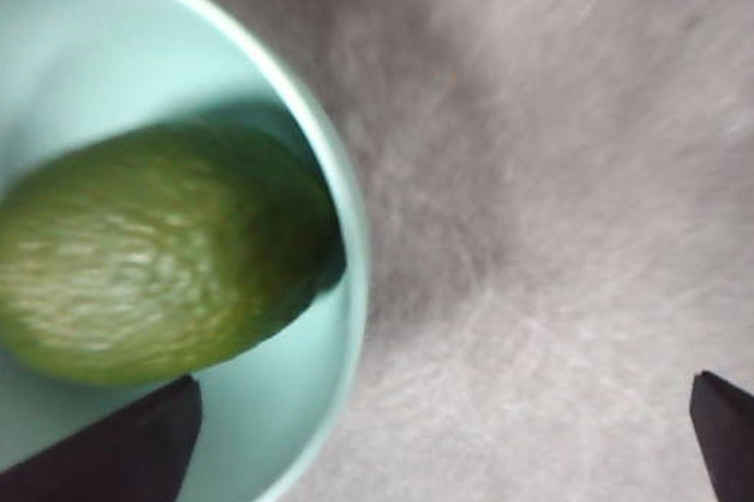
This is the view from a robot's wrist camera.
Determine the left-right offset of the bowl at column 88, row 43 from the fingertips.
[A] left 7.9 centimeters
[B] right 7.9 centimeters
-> [A] left 7.9 centimeters
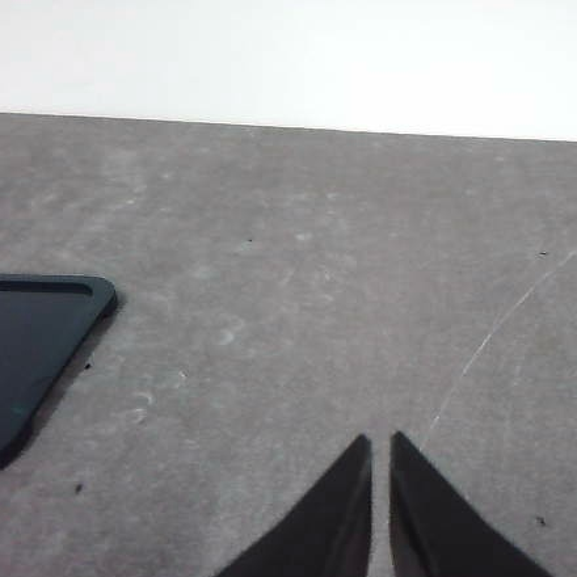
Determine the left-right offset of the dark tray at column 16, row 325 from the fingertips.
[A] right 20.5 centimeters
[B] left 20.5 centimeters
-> [B] left 20.5 centimeters
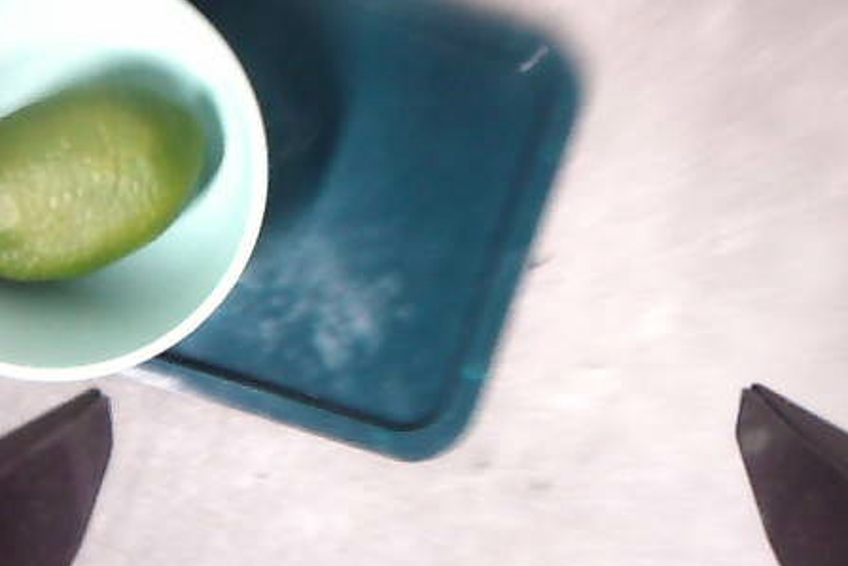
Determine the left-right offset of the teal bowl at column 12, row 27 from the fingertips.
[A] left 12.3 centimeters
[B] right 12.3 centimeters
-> [A] left 12.3 centimeters
